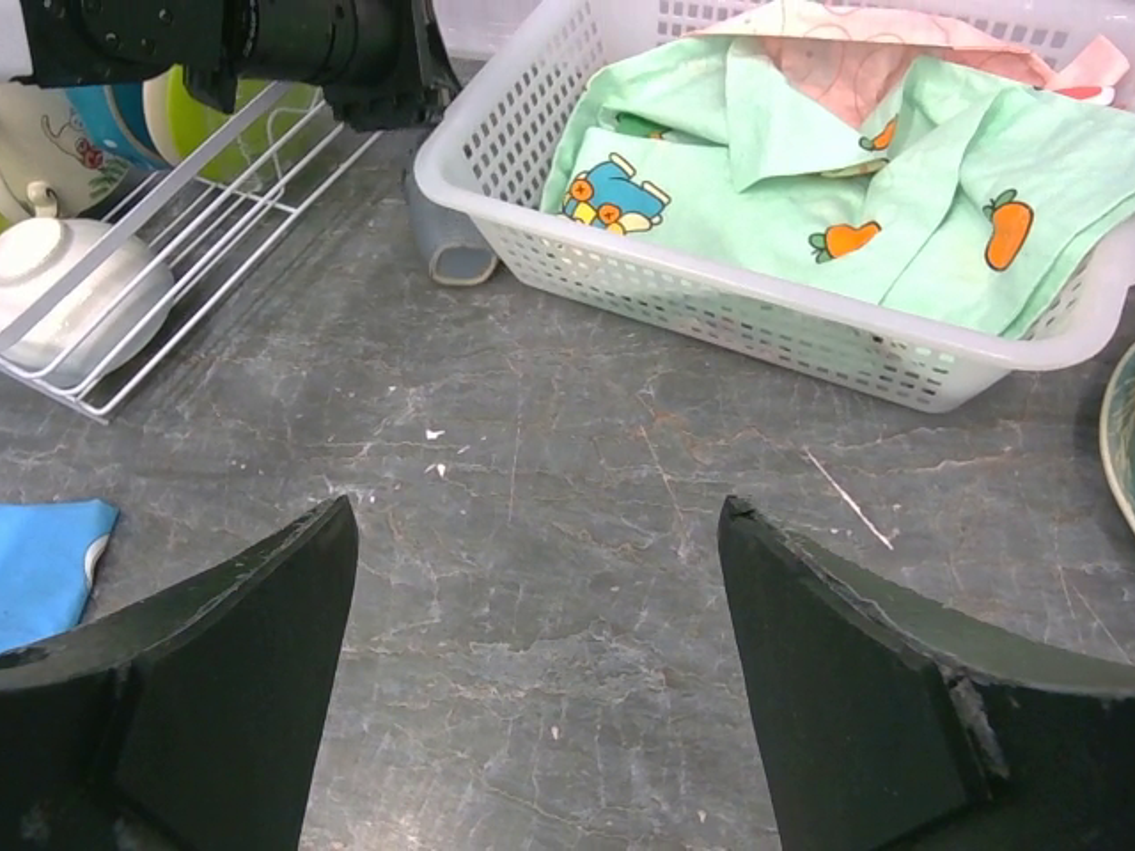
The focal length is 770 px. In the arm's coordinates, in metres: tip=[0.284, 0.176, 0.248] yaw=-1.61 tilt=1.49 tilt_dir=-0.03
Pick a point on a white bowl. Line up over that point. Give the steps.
White bowl: pixel (32, 252)
Going straight down, the gripper lands at: (617, 760)
Offset right in the image ≈ -0.327 m
Offset up in the image ≈ 0.271 m
Image right, in the arm's axes = (cos(yaw), sin(yaw)) = (cos(-1.61), sin(-1.61)) = (-0.039, -0.999)
Image up, in the arm's axes = (-sin(yaw), cos(yaw)) = (0.999, -0.039)
Move = offset right × image right + offset up × image up = -0.327 × (-0.039, -0.999) + 0.271 × (0.999, -0.039) = (0.283, 0.316) m
Target = tip + move = (0.284, 0.176) + (0.283, 0.316) = (0.567, 0.492) m
Length of the move = √(0.283² + 0.316²) = 0.424 m
Already lined up (within 0.02 m)? 0.424 ≥ 0.02, so no
